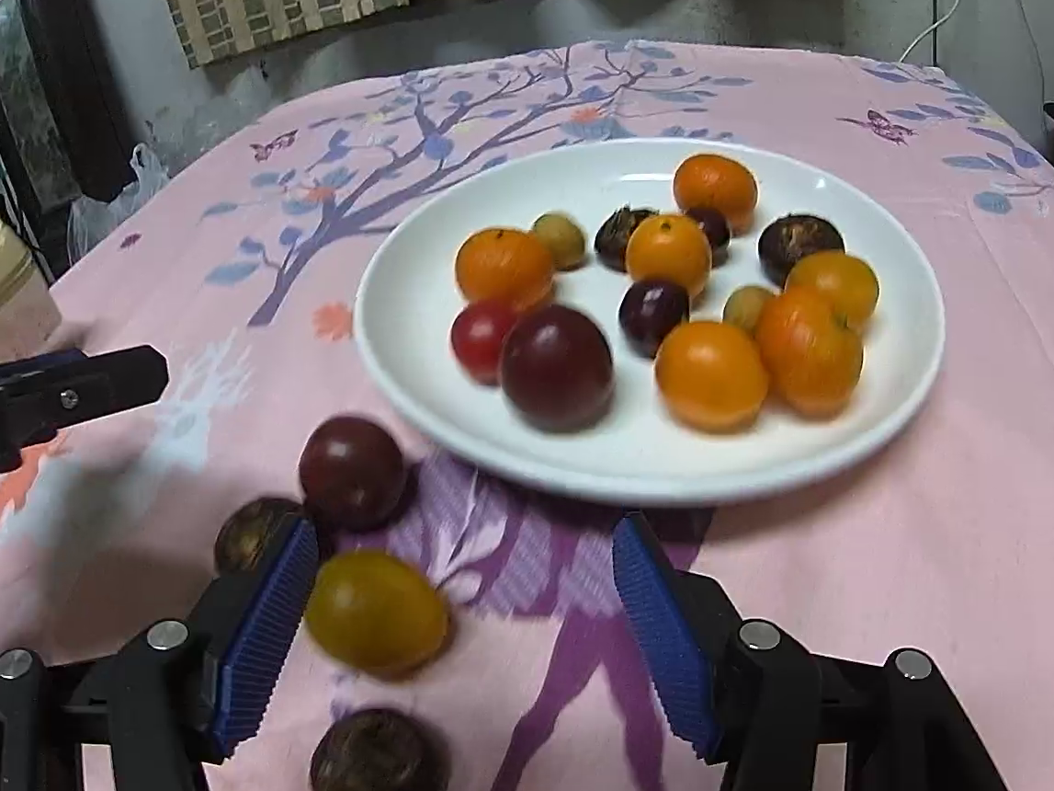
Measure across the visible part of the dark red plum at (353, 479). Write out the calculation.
True span ≈ 4.1 cm
Edges: (318, 426), (385, 526)
Span in the image = √((385 − 318)² + (526 − 426)²) = 120 px
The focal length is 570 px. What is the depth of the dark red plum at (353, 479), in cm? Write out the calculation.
Depth = focal length × true span ÷ span in the image = 570 × 4.1 ÷ 120 = 19.5 cm
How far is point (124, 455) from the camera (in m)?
0.26
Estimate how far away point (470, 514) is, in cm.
18.9
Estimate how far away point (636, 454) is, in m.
0.18
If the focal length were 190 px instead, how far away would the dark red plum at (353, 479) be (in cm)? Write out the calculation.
Depth = focal length × true span ÷ span in the image = 190 × 4.1 ÷ 120 = 6.5 cm
